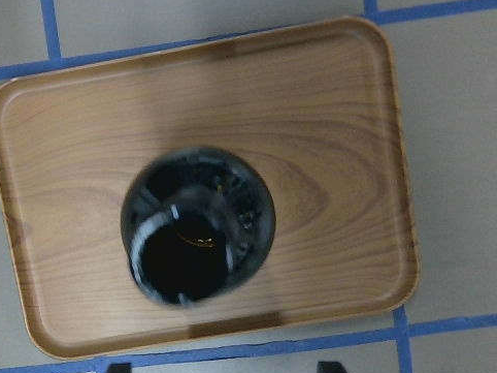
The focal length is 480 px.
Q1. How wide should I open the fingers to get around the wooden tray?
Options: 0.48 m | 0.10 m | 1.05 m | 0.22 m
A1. 0.22 m

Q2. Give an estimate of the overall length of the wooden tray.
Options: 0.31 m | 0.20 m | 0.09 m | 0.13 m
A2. 0.31 m

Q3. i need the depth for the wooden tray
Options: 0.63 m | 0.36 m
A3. 0.36 m

